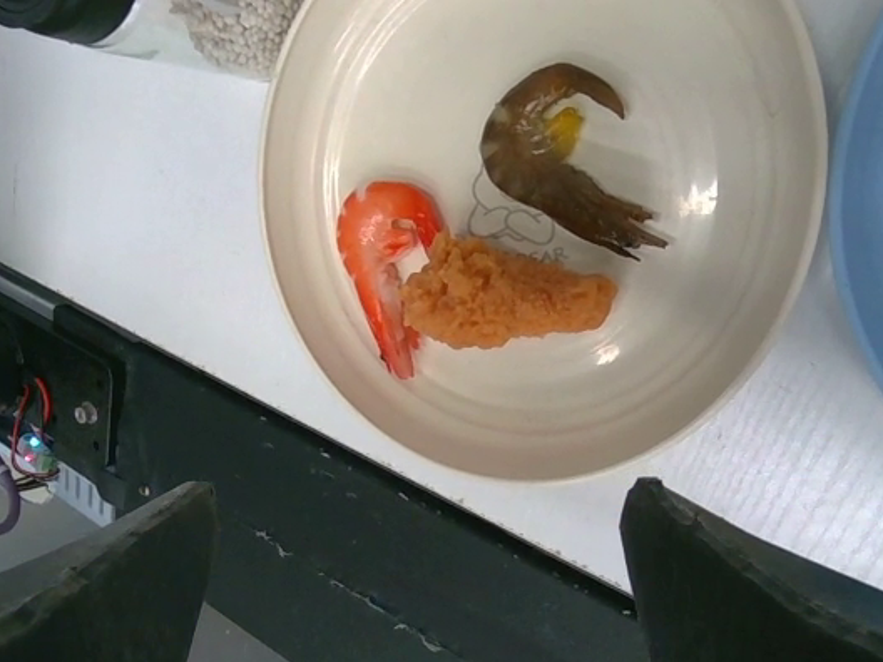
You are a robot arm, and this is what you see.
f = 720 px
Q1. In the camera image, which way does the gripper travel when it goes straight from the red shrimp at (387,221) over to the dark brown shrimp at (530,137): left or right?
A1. Right.

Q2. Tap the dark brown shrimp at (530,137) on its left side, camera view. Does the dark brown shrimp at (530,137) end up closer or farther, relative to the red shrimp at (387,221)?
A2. Farther.

